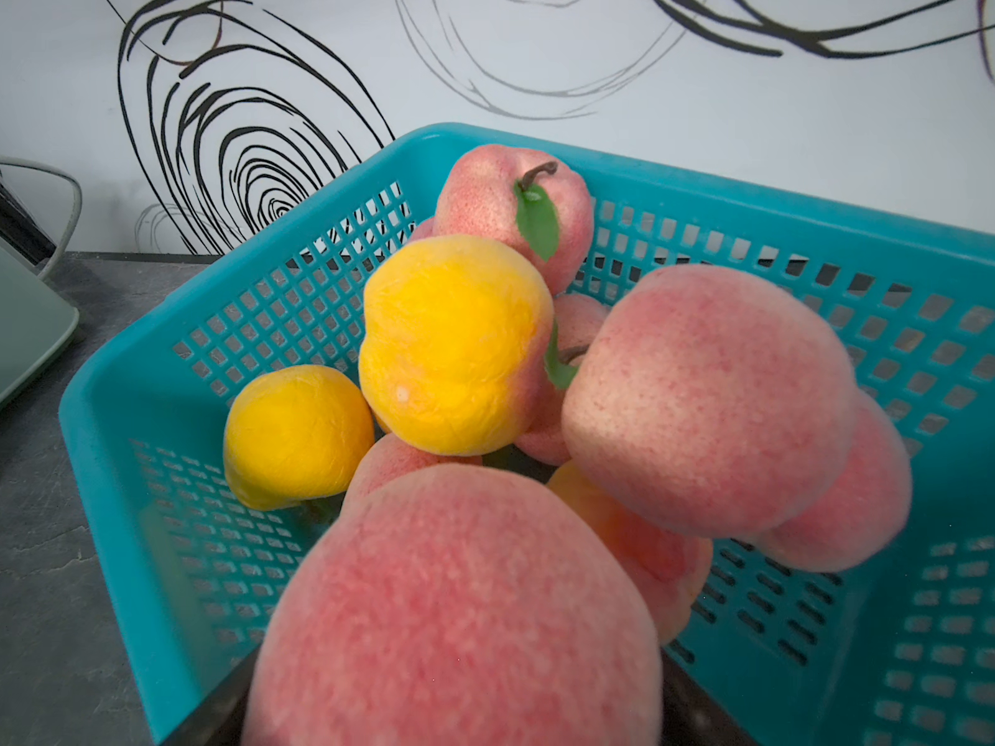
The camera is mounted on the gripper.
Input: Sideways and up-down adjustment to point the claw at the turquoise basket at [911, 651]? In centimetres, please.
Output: right: 15.9; down: 6.0
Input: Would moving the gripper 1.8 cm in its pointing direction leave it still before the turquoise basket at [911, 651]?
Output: Yes
